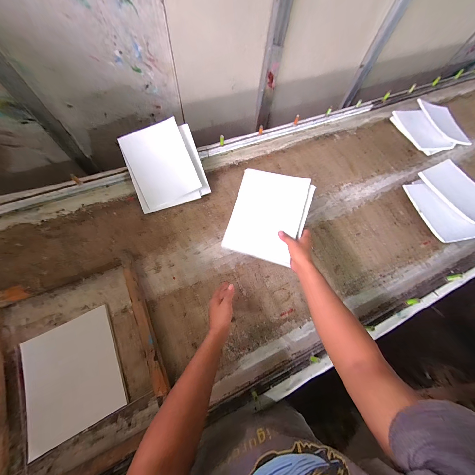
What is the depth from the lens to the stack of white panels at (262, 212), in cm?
63.6
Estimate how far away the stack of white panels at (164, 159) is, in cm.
75.9
